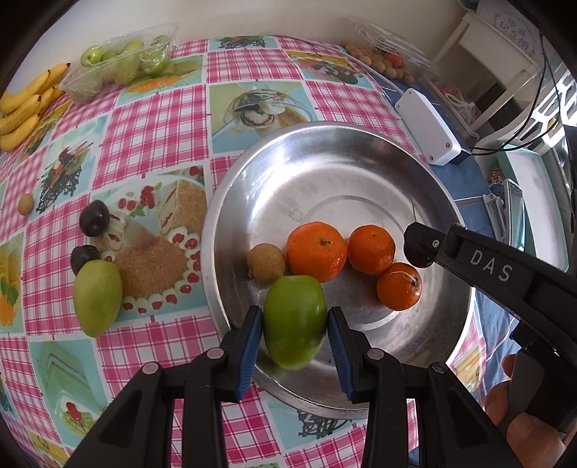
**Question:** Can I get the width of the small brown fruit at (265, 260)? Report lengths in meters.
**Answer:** 0.024

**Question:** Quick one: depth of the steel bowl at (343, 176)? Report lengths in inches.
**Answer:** 7.5

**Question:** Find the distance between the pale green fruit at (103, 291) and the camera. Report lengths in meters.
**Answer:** 0.100

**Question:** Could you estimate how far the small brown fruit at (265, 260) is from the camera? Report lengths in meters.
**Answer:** 0.137

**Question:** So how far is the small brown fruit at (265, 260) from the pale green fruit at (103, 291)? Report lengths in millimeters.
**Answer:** 110

